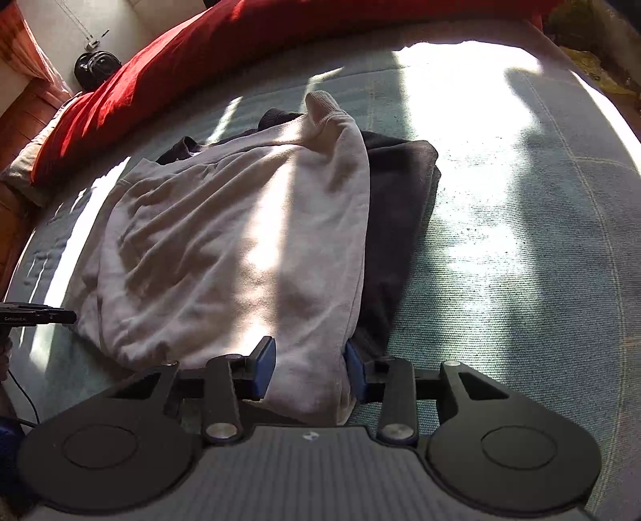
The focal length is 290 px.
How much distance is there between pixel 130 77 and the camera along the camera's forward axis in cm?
57.2

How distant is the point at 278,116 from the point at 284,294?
0.209 metres

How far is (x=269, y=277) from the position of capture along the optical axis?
0.667ft

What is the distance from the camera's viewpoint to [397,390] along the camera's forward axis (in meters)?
0.074

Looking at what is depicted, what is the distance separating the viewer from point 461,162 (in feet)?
0.684

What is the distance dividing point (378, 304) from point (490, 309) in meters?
0.071

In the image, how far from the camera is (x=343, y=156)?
22.7 cm

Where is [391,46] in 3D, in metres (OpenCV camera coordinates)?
(0.119, -0.334, 0.329)

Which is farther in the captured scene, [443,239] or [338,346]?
[443,239]

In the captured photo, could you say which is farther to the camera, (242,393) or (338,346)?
(338,346)

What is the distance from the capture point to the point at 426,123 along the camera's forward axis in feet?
0.789

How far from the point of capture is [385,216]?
203 millimetres

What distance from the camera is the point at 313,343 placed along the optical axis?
152 millimetres

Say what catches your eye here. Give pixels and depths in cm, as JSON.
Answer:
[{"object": "green-blue checked blanket", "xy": [521, 280], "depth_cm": 15.6}, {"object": "red duvet", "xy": [248, 43], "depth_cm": 41.3}]

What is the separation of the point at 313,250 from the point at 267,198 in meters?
0.067

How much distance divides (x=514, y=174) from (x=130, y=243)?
0.373 metres

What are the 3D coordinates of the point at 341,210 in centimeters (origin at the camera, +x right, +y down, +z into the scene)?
(2.3, -4.7, 21.3)

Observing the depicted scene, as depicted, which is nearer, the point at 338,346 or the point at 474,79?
the point at 338,346
